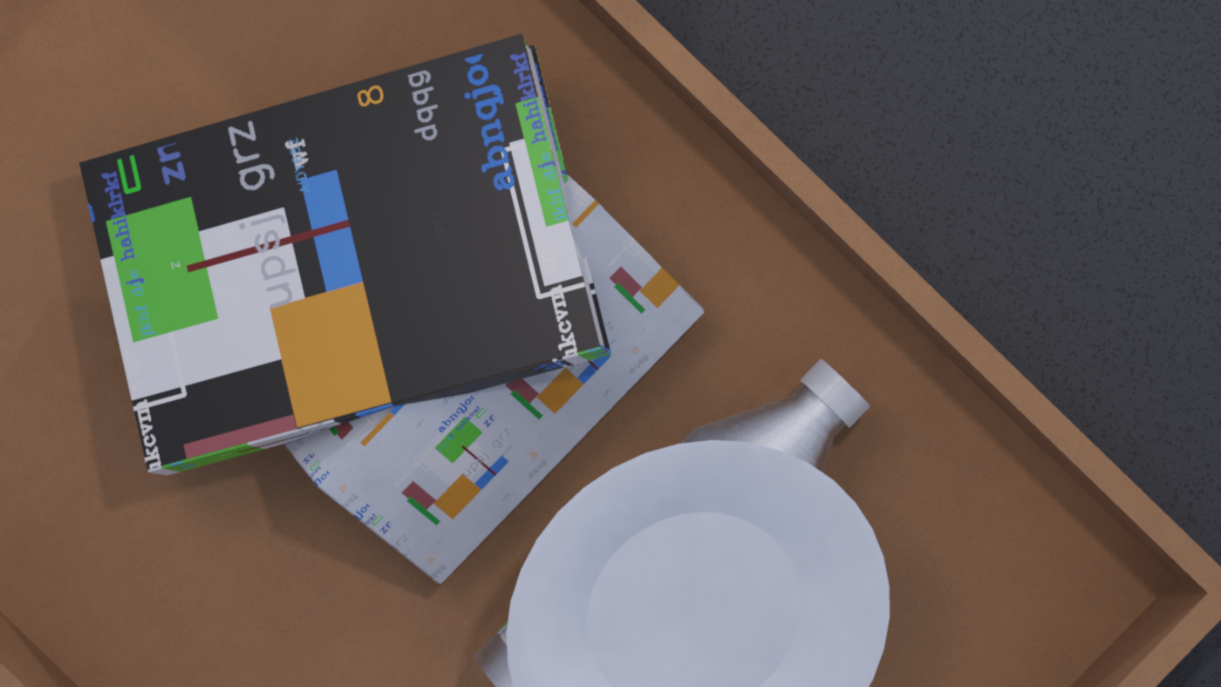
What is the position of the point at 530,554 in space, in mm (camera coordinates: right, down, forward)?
(-33, 87, 1205)

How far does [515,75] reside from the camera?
1.226 m

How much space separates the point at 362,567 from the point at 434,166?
0.197 meters

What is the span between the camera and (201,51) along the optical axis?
4.297 feet

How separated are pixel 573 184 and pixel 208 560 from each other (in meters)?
0.244

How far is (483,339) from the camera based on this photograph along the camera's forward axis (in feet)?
3.992

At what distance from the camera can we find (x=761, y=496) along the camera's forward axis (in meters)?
1.224

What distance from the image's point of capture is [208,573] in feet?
4.304

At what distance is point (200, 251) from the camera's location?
1.244m

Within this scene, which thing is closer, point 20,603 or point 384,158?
point 384,158

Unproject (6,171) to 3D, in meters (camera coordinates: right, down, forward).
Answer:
(-0.270, -0.077, 1.310)

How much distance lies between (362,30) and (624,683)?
31.4cm

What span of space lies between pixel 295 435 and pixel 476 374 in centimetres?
8.5

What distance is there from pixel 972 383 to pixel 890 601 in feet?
0.343

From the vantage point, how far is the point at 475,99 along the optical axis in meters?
1.228

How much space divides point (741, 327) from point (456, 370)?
0.155 m

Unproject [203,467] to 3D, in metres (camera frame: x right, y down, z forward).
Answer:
(-0.182, 0.056, 1.311)

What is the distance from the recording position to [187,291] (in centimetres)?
124.3

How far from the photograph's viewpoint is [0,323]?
51.61 inches
